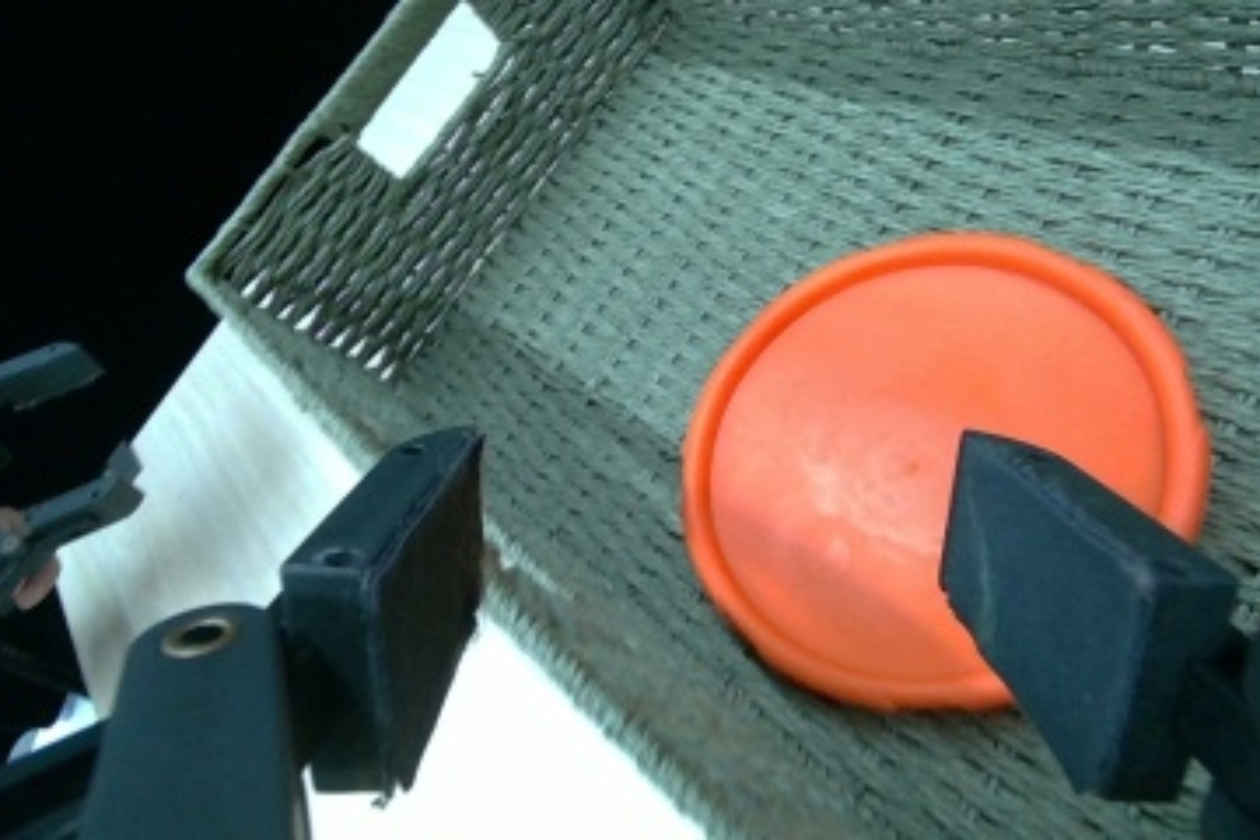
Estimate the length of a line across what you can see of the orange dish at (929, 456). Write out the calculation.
Physical span: about 14.5 cm
Opposite edges: (742, 631), (1130, 293)
Span in pixels = sqrt((1130 - 742)^2 + (631 - 293)^2) = 515 px
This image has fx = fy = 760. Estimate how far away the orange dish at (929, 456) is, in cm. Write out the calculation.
Distance from the camera = focal length * physical span / span in pixels = 760 * 14.5 / 515 = 21.4 cm
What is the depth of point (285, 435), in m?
0.447
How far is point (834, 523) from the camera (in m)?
0.233
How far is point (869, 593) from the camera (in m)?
0.221
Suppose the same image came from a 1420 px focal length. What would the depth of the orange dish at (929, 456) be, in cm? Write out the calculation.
Distance from the camera = focal length * physical span / span in pixels = 1420 * 14.5 / 515 = 40.0 cm
